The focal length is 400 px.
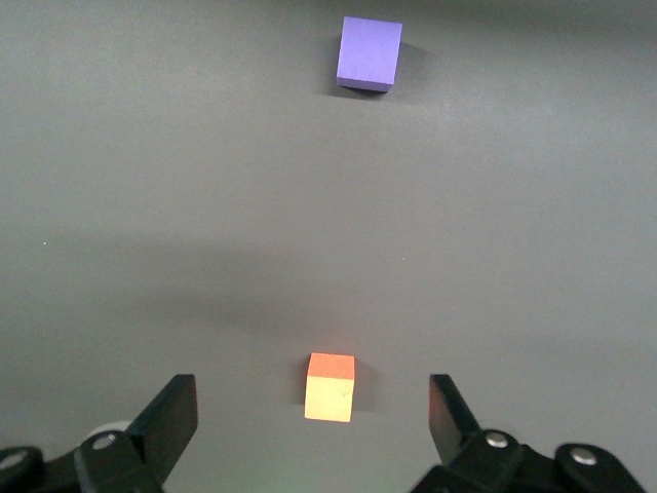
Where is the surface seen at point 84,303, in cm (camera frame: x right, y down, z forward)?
(-34.5, 7.8, 55.2)

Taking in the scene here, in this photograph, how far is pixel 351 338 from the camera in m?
0.55

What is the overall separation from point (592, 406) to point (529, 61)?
471mm

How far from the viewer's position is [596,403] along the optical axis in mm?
553

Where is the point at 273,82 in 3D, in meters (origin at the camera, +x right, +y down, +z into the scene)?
(-0.069, -0.199, 0.476)

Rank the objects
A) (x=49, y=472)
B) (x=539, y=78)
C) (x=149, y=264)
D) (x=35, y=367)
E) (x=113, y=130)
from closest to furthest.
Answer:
(x=49, y=472) → (x=539, y=78) → (x=113, y=130) → (x=149, y=264) → (x=35, y=367)

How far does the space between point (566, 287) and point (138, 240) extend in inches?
22.40

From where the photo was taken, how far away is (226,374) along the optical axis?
0.57 metres

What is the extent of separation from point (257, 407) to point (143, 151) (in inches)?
15.17

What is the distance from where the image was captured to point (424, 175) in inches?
19.40

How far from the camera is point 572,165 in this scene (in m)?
0.48

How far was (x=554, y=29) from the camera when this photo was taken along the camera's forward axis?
450 millimetres

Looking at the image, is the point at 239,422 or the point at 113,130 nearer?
the point at 113,130

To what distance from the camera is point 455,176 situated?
0.49 metres

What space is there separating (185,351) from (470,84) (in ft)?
1.68

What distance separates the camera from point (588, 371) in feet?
1.78

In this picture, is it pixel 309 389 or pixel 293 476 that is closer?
pixel 309 389
